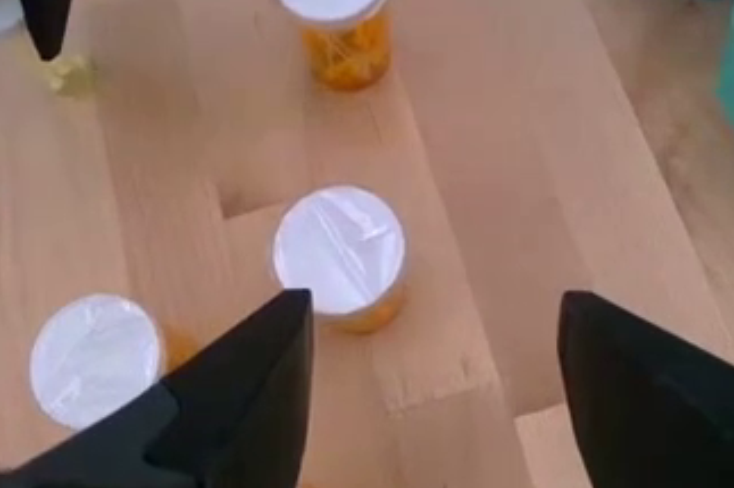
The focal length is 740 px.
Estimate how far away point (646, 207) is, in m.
0.316
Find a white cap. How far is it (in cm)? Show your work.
Location: (98, 341)
Endpoints: (35, 393), (152, 319)
Apparent span = sqrt((152 - 35)^2 + (393 - 319)^2) = 138 px
Physical span: about 4.5 cm
Depth = focal length * physical span / apparent span = 740 * 4.5 / 138 = 24.1 cm
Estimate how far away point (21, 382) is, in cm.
31.4
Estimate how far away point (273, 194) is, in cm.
33.2
